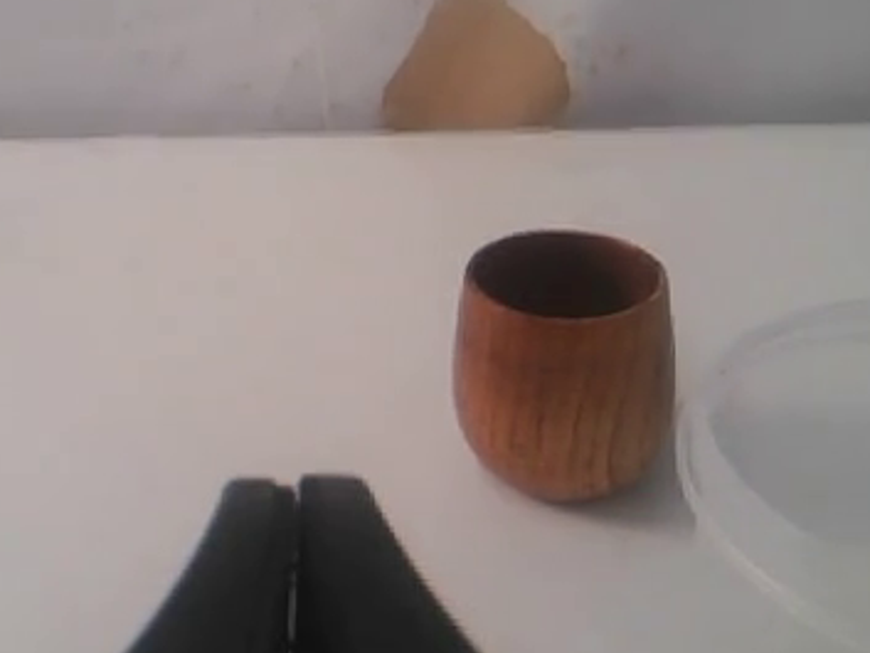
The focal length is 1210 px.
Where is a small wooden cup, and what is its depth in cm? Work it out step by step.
Position in the image: (563, 385)
Edge pixels: (564, 232), (564, 501)
Apparent size = 501 − 232 = 269 px
Real size ≈ 9.2 cm
Depth = focal length × real size ÷ apparent size = 1210 × 9.2 ÷ 269 = 41.4 cm
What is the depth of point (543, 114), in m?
0.703
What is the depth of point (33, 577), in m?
0.403
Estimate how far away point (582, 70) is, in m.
0.686
